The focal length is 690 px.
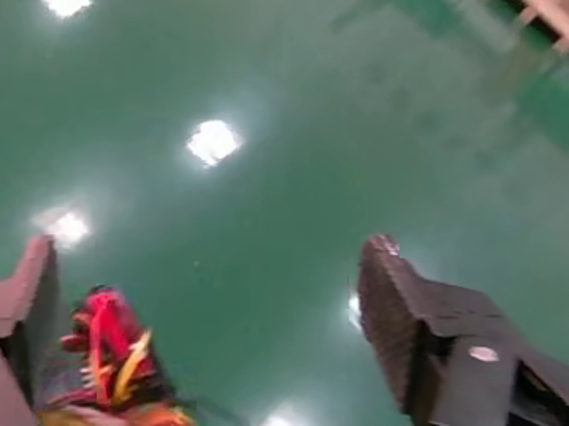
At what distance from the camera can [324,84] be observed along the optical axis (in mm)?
3040

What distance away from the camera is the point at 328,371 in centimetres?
198.0

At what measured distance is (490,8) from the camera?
5.225 metres

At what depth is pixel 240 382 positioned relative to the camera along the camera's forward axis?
1745 millimetres

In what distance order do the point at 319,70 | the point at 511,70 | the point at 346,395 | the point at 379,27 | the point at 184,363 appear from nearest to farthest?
the point at 184,363
the point at 346,395
the point at 319,70
the point at 379,27
the point at 511,70

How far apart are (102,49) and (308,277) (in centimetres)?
100.4

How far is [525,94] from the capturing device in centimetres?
444.1

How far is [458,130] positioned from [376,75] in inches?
19.45

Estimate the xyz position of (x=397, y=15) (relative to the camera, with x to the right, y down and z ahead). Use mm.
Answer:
(611, -1116, 4105)

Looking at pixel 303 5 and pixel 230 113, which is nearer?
pixel 230 113

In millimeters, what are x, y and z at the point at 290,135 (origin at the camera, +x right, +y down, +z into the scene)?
(13, -288, 2631)

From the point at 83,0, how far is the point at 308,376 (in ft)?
4.853

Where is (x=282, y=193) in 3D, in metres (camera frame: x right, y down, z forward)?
(-0.014, -0.063, 2.367)

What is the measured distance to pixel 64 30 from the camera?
2179 millimetres

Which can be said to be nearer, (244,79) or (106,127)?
(106,127)

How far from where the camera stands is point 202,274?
1897mm

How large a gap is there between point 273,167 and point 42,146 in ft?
2.862

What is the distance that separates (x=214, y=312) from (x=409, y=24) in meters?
2.781

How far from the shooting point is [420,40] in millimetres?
4056

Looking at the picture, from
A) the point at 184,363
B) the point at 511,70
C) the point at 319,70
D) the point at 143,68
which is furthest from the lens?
the point at 511,70

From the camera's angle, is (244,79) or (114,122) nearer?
(114,122)

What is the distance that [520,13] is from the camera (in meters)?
5.503

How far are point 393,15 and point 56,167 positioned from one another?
2.746m
